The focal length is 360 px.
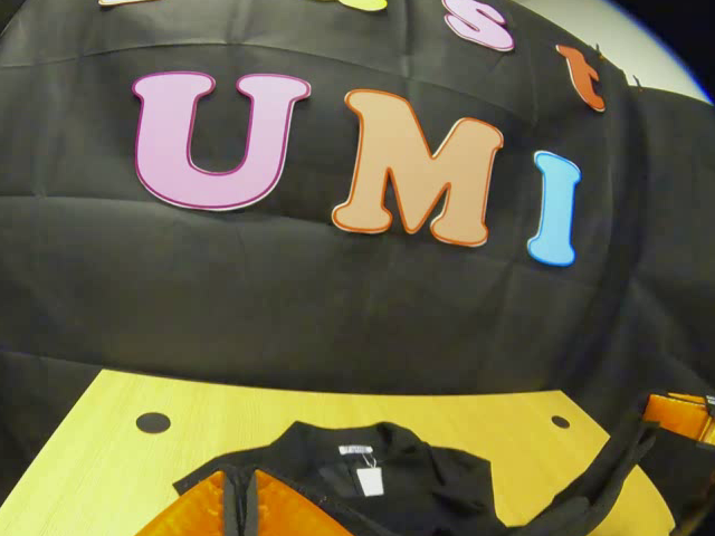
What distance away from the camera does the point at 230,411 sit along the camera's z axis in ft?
1.573

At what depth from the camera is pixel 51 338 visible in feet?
1.544

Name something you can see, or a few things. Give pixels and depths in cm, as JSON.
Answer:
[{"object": "black garment", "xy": [412, 490], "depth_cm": 38.4}, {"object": "wooden table", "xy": [66, 508], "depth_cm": 18.5}]

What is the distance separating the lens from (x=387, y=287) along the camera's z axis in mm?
654

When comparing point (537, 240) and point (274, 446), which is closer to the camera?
point (274, 446)

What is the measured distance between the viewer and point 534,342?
0.790 meters

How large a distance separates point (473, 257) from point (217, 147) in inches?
20.81

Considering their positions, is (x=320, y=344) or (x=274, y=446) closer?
(x=274, y=446)

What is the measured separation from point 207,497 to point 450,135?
706mm

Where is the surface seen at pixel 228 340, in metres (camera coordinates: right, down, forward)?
(-0.228, 0.146, 0.586)

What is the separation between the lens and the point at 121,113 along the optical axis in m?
0.474

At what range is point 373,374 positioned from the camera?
0.693 m

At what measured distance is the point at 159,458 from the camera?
32.5 cm

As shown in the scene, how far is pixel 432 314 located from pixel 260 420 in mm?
401

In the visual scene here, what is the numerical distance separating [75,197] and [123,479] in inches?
20.90

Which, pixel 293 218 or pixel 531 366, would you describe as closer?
pixel 293 218

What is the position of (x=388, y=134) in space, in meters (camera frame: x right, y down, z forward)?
(0.070, -0.267, 0.594)

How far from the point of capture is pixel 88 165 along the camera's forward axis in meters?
0.467
